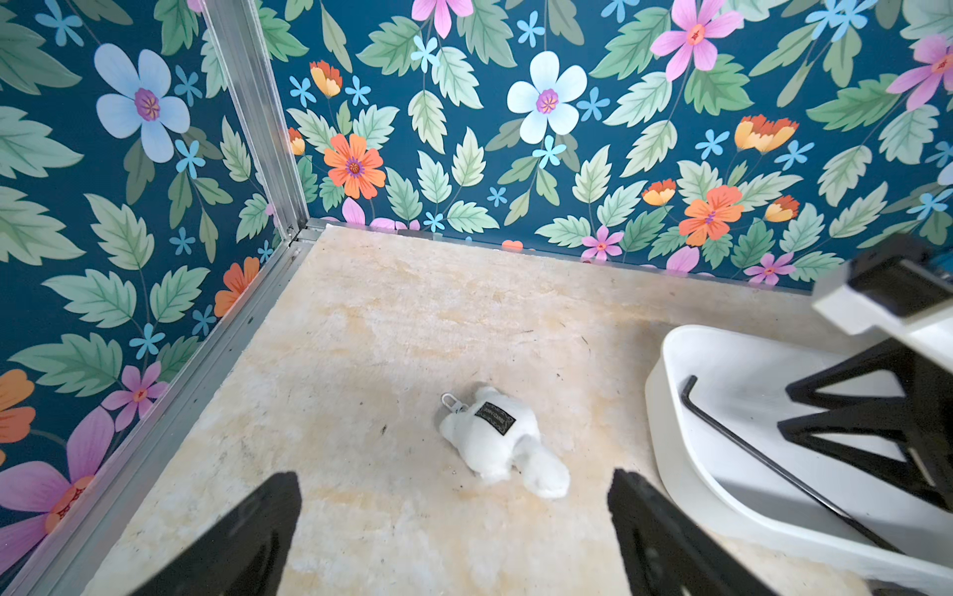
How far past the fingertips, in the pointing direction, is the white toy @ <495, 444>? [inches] 4.6 in
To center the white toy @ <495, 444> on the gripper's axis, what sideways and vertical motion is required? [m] right: 0.024 m, down: 0.119 m
